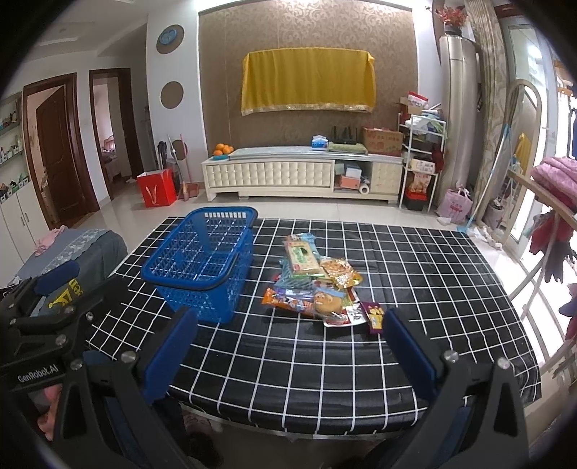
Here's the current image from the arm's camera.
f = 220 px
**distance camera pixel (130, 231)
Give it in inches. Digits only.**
65.2

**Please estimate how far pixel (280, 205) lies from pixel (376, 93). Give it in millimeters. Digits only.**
1373

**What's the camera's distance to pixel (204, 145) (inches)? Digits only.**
79.9

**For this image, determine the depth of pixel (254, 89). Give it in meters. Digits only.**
1.601

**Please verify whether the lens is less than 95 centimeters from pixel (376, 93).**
nope

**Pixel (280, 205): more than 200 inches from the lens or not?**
nope

